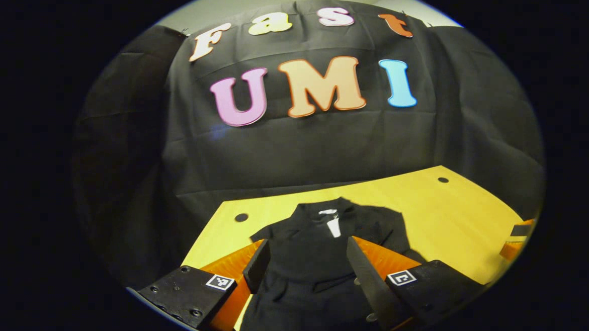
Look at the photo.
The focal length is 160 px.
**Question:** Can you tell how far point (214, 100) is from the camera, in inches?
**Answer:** Around 25.3 in

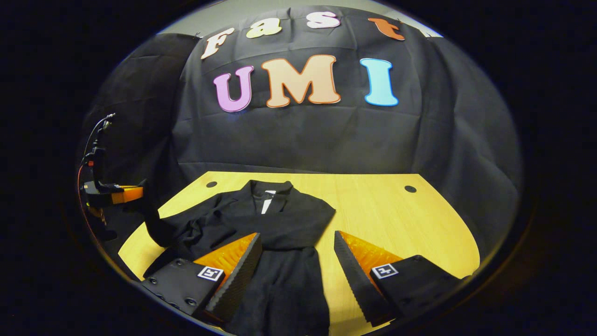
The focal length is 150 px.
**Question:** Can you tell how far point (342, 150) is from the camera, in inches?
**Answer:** Around 27.7 in

